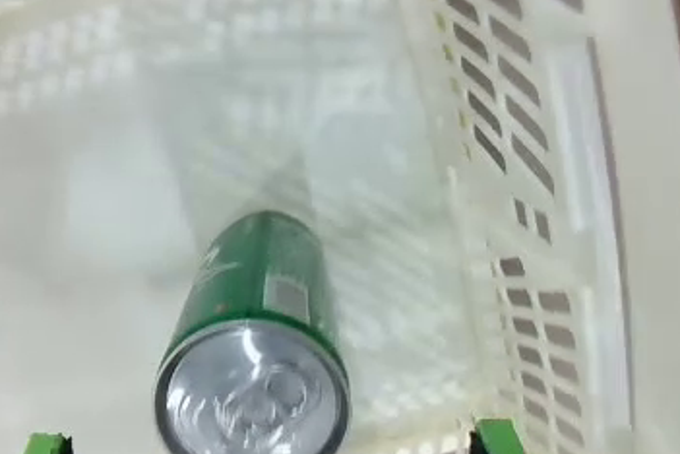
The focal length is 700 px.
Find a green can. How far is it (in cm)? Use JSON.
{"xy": [256, 356], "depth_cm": 17.5}
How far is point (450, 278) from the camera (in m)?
0.305
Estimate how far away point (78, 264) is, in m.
0.304
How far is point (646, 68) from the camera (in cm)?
10.4
